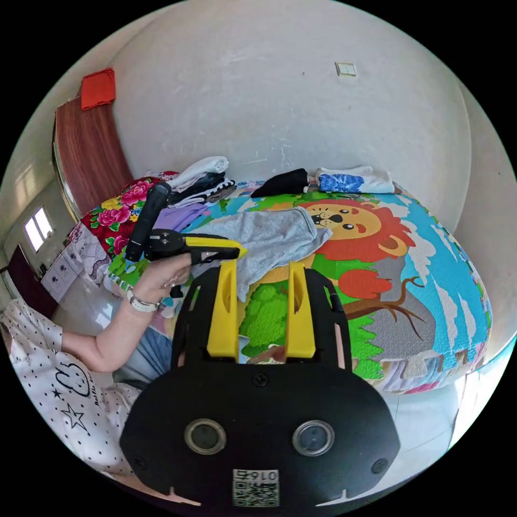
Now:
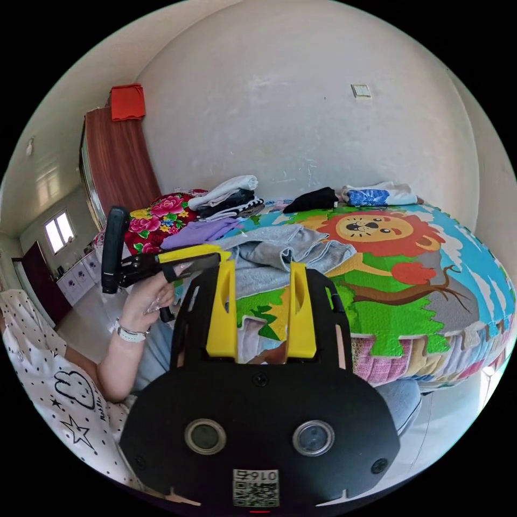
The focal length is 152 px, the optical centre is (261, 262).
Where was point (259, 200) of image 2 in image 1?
[230, 182]
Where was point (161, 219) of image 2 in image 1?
[131, 208]
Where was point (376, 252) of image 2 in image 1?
[329, 254]
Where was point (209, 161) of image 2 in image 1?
[179, 141]
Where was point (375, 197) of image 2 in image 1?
[347, 184]
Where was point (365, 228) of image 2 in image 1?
[328, 221]
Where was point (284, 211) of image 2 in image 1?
[252, 195]
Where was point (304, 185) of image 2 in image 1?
[276, 166]
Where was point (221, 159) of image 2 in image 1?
[191, 139]
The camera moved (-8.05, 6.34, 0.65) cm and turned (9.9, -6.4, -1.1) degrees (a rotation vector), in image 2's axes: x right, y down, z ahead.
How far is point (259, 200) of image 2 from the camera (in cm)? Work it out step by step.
Same point in image 1: (230, 182)
Lens distortion: too large to triangulate
Depth by eye ≈ 105.5 cm
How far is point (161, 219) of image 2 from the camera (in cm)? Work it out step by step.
Same point in image 1: (131, 208)
Lens distortion: too large to triangulate
Depth by eye ≈ 87.9 cm
